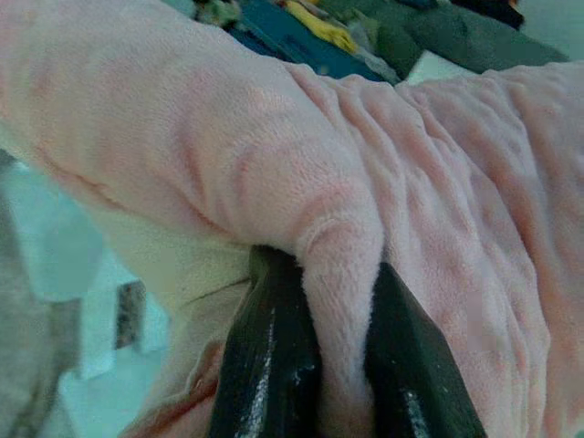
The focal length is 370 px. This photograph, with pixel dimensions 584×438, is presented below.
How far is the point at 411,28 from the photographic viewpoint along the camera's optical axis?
1.009 m

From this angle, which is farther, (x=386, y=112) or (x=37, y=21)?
(x=386, y=112)

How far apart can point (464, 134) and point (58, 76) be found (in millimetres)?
150

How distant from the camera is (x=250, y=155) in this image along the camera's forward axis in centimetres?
7.5

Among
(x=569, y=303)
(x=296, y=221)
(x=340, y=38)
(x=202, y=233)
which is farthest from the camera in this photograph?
(x=340, y=38)

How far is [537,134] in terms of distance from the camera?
166 mm

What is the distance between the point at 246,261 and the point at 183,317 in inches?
1.37

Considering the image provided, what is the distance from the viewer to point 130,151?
0.093m

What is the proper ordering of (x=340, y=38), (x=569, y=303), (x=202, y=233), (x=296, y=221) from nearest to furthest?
(x=296, y=221)
(x=202, y=233)
(x=569, y=303)
(x=340, y=38)

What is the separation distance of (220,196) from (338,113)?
0.191 feet

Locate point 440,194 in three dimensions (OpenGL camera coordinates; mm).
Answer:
(49, 9, -124)

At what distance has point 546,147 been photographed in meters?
0.161

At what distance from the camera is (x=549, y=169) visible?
0.154 metres

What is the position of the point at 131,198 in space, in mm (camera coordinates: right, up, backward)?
(-45, 7, -101)

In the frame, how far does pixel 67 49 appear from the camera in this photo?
0.334 feet

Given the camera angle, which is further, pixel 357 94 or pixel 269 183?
pixel 357 94

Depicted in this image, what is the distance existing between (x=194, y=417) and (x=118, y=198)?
0.063 meters

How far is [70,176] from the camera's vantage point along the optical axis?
110 mm

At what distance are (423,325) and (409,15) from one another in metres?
1.221

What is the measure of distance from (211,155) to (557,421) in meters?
0.132

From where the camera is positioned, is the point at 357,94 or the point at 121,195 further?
the point at 357,94

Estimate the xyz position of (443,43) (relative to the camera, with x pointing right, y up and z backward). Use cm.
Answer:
(38.1, 46.4, -94.1)

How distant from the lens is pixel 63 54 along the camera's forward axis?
0.335ft
